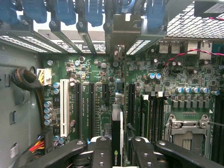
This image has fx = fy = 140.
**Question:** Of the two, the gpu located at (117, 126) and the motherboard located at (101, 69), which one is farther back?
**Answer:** The farther one is the motherboard.

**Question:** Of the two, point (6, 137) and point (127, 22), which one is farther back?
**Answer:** The farther one is point (6, 137).

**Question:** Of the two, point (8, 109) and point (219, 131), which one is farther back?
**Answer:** The farther one is point (219, 131).

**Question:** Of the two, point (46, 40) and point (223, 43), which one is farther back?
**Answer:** The farther one is point (223, 43).

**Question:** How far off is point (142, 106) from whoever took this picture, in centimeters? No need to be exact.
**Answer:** That's 21 centimetres.

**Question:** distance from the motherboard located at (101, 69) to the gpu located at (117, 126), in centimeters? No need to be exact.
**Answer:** Close to 11 centimetres.

